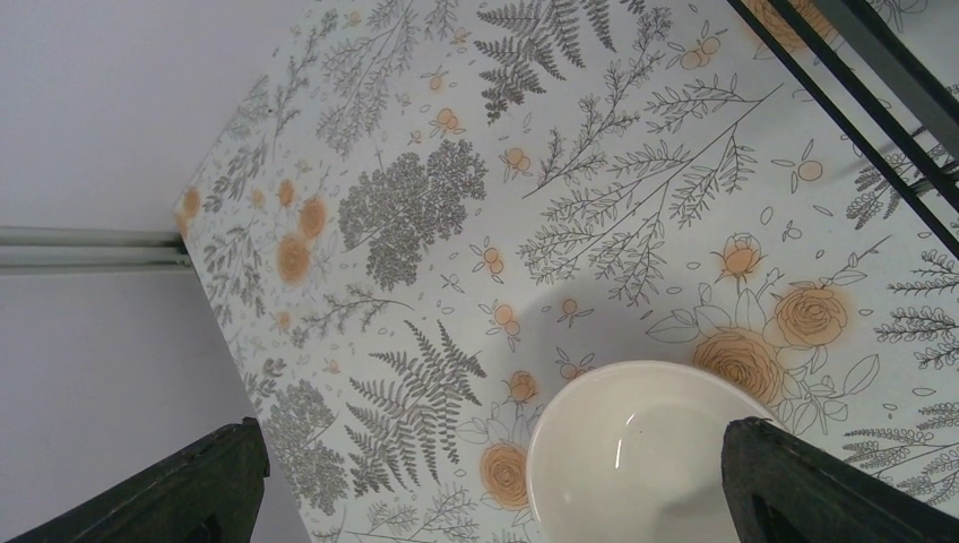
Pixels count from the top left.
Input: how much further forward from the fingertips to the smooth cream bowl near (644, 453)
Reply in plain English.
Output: Still 4.5 inches.
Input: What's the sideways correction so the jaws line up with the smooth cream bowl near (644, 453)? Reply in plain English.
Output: Something like 3.1 inches to the right.
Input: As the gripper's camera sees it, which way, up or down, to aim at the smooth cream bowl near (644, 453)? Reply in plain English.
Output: Go down to aim at the smooth cream bowl near (644, 453).
